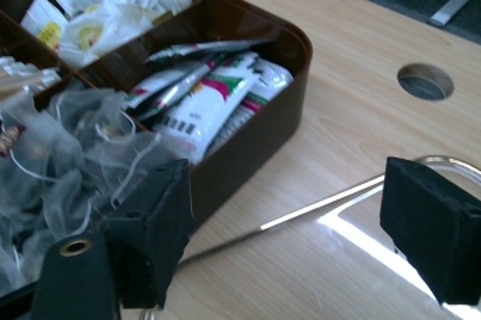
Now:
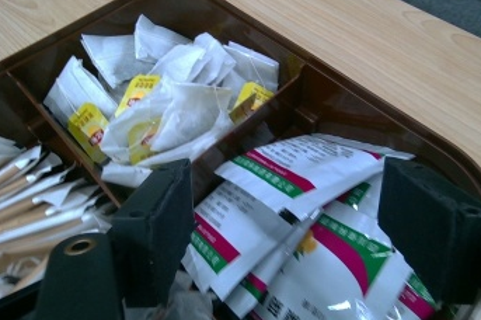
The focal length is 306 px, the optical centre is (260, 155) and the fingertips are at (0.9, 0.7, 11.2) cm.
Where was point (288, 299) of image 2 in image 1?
[180, 116]
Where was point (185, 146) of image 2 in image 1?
[119, 39]
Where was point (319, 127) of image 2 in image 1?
[222, 39]
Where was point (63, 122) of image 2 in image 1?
[32, 38]
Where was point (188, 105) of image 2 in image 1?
[124, 21]
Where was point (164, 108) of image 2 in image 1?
[106, 19]
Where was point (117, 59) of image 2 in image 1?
out of view
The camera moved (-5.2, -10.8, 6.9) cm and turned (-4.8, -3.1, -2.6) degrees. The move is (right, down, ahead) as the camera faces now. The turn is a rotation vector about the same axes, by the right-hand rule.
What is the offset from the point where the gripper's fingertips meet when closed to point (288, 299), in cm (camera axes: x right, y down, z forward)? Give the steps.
Same point in image 1: (180, 116)
Lens distortion: small
Without the rotation = (180, 116) rotated by (4.8, 3.1, 2.6) degrees = (199, 87)
Parallax in y = 87 - 299 = -212 px
Pixels from centre = 87 - 155 = -68 px
Depth = (focal length * move down - pixels from centre * move ahead) / parallax = (306 * (-10.8) - (-68) * 6.9) / (-212) = (-3304.8 - (-469.2)) / (-212) = -2835.6 / (-212) = 13.4 cm
Right of the camera = (x - centre x) * depth / focal length = (288 - 260) * 13.4 / 306 = 1.2 cm
Down from the camera = (y - centre y) * depth / focal length = (299 - 155) * 13.4 / 306 = 6.3 cm
Offset = (right, down, depth) - fingertips = (1.2, 6.3, 13.4) - (0.9, 0.7, 11.2) = (0.3, 5.6, 2.2) cm
Between the fingers? no
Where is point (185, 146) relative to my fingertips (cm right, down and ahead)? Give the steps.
Same point in image 1: (119, 39)
Lens distortion: small
Without the rotation = (119, 39) rotated by (4.8, 3.1, 2.6) degrees = (140, 6)
Parallax in y = 6 - 146 = -140 px
Pixels from centre = 6 - 155 = -149 px
Depth = (focal length * move down - pixels from centre * move ahead) / parallax = (306 * (-10.8) - (-149) * 6.9) / (-140) = (-3304.8 - (-1028.1)) / (-140) = -2276.7 / (-140) = 16.3 cm
Right of the camera = (x - centre x) * depth / focal length = (185 - 260) * 16.3 / 306 = -4.0 cm
Down from the camera = (y - centre y) * depth / focal length = (146 - 155) * 16.3 / 306 = -0.5 cm
Offset = (right, down, depth) - fingertips = (-4.0, -0.5, 16.3) - (0.9, 0.7, 11.2) = (-4.9, -1.2, 5.1) cm
Between the fingers? no
